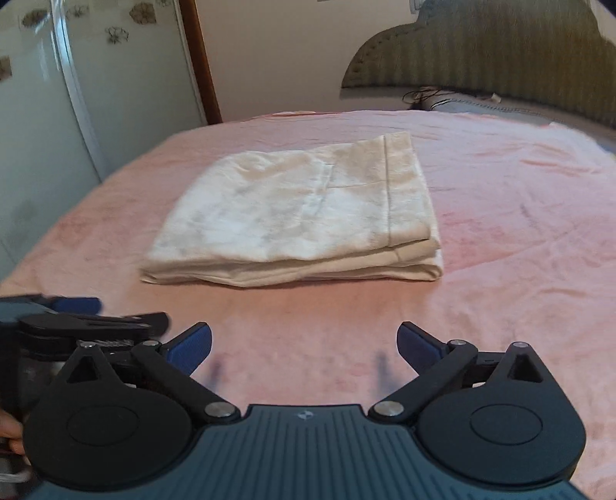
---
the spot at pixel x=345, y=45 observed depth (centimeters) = 109.7
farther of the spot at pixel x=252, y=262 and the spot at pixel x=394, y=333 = spot at pixel x=252, y=262
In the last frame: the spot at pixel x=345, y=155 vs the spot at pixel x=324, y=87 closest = spot at pixel x=345, y=155
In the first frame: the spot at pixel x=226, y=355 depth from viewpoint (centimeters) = 20.0
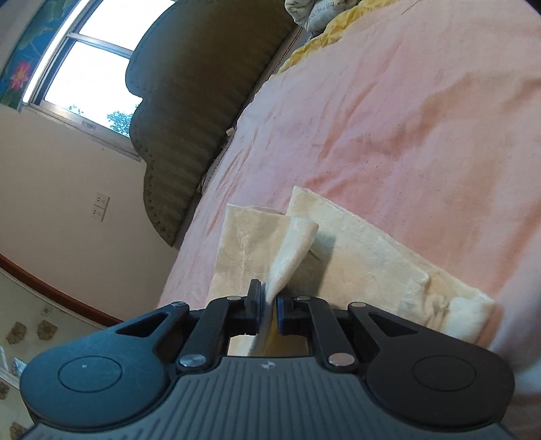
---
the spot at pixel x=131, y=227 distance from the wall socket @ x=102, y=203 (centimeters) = 24.6
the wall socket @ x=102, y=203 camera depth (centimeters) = 129.9
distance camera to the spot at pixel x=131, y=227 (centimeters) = 138.5
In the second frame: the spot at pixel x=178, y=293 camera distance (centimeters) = 47.0
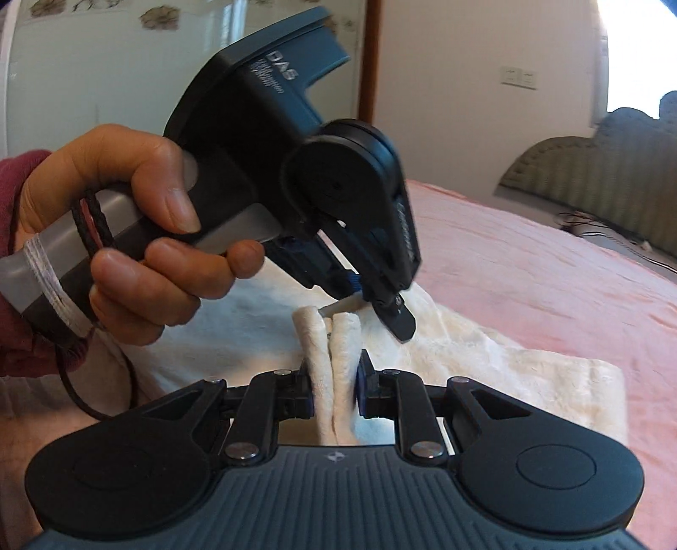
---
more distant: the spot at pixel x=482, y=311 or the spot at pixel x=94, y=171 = spot at pixel x=482, y=311
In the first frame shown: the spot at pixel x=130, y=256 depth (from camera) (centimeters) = 32.3
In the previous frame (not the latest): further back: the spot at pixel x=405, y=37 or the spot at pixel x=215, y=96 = spot at pixel x=215, y=96
